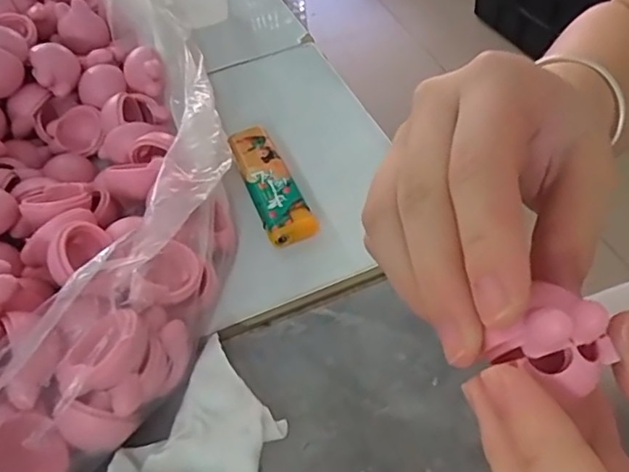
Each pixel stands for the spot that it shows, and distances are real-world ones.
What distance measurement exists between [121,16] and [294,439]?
278 mm

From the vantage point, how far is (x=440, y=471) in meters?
0.206

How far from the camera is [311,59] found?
383 mm

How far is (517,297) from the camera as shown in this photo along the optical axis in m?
0.137

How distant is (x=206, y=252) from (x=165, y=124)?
101 mm

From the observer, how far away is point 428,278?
6.13 inches

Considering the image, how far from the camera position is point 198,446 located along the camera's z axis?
0.210 m

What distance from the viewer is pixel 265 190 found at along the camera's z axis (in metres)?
0.286

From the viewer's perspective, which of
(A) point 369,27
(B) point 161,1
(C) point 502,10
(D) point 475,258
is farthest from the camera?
(A) point 369,27

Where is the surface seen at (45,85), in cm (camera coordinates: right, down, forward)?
(-14.5, -8.1, 31.1)

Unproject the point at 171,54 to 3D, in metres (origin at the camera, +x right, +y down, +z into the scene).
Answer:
(-0.083, -0.105, 0.332)

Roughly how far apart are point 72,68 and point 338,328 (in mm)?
208

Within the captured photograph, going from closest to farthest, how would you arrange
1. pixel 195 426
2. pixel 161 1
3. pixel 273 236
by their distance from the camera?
pixel 195 426 < pixel 273 236 < pixel 161 1

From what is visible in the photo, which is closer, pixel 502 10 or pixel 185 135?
pixel 185 135

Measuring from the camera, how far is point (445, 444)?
21.1 cm

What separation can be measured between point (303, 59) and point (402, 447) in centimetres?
26.1

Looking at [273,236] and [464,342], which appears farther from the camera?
[273,236]

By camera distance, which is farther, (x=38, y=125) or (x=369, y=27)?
(x=369, y=27)

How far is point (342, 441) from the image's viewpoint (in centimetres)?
21.6

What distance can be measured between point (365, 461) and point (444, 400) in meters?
0.037

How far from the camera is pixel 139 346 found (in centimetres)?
20.8

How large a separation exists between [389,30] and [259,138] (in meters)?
1.879

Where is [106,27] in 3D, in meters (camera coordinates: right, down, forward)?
(-0.128, -0.130, 0.355)
